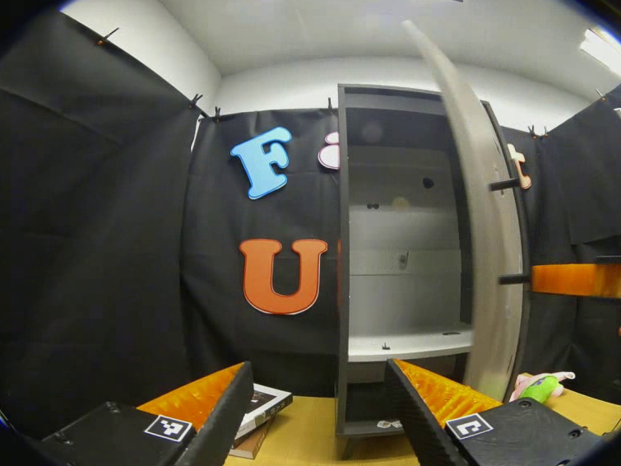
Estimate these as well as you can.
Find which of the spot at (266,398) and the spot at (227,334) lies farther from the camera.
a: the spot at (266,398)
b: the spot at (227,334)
b
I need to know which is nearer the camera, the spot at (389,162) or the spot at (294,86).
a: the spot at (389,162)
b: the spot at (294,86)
a
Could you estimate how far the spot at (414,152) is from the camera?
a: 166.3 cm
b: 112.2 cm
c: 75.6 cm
c
